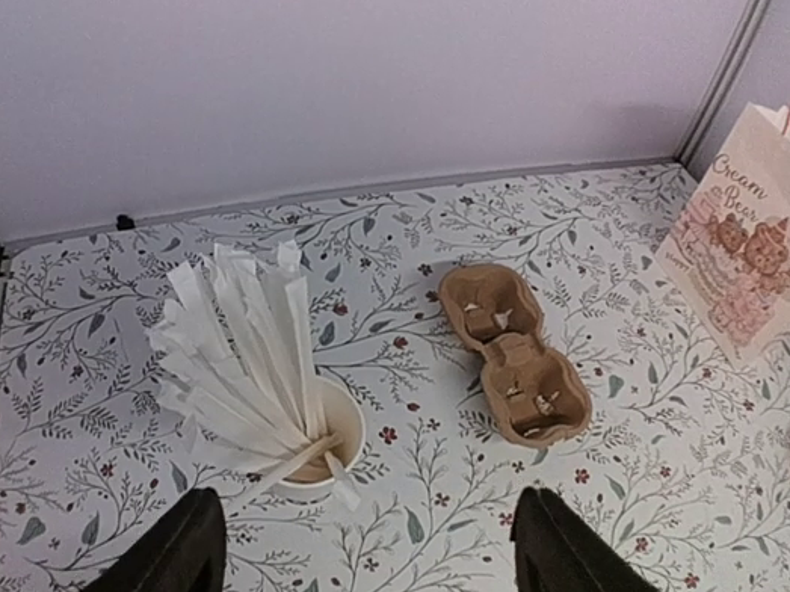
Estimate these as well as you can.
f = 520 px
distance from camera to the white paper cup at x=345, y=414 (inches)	14.5
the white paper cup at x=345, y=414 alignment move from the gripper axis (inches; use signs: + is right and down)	[-0.7, 7.0]
